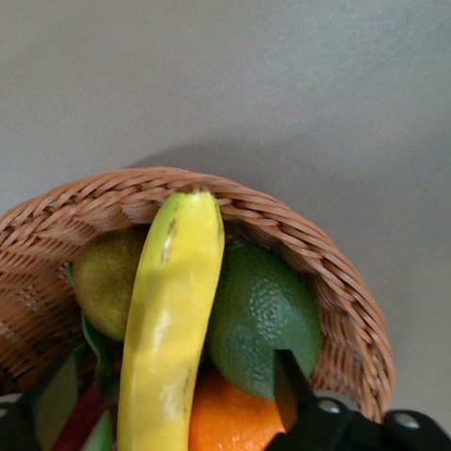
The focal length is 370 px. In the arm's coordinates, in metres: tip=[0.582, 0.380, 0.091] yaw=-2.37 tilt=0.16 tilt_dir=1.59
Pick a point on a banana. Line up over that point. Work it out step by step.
Banana: at (170, 311)
Spot straight below the gripper: (175, 357)
Error right in the picture ≈ -0.002 m
Error up in the picture ≈ 0.024 m
Picture right, in the arm's axes = (cos(yaw), sin(yaw)) = (cos(-2.37), sin(-2.37)) = (-0.717, -0.697)
Picture up, in the arm's axes = (-sin(yaw), cos(yaw)) = (0.697, -0.717)
Move = error right × picture right + error up × picture up = -0.002 × (-0.717, -0.697) + 0.024 × (0.697, -0.717) = (0.018, -0.016) m
Target = tip + move = (0.582, 0.380) + (0.018, -0.016) = (0.600, 0.364) m
Distance to move = √(0.018² + (-0.016)²) = 0.024 m
Lined up before the move (within 0.02 m)? 0.024 ≥ 0.02, so no
